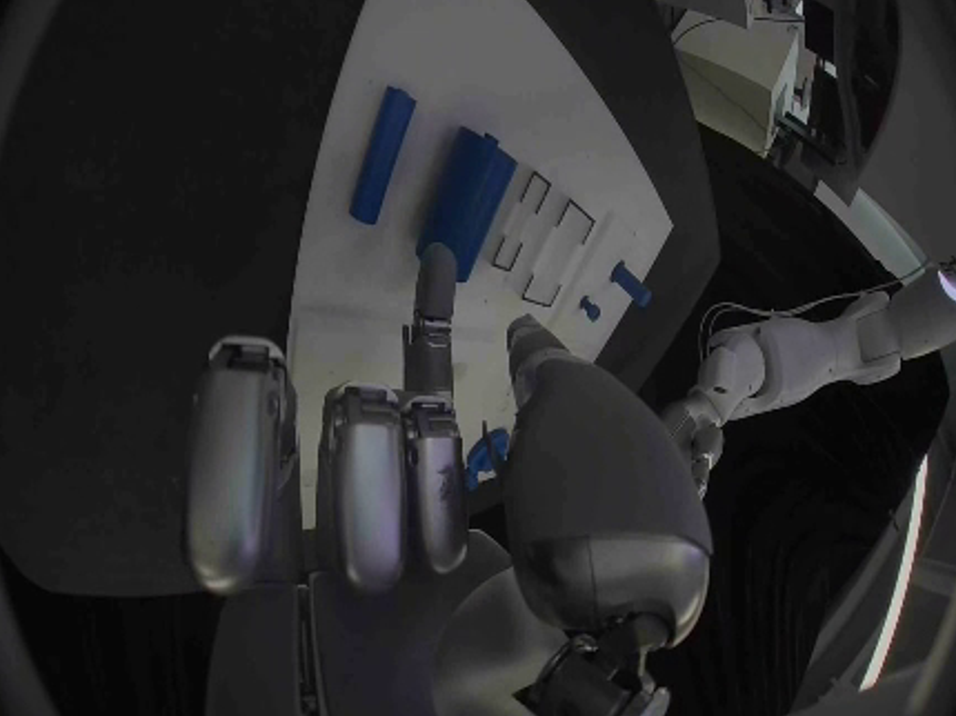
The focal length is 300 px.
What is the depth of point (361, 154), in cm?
12.4
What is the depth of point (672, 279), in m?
0.42
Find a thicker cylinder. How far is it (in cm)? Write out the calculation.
Position in the image: (470, 187)
Edges: (434, 190), (491, 215)
Apparent size = sqrt((491 - 434)**2 + (215 - 190)**2) = 62 px
Real size ~ 3.0 cm
Distance from the camera = focal length * real size / apparent size = 300 * 3.0 / 62 = 14.5 cm
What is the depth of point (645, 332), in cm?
48.0
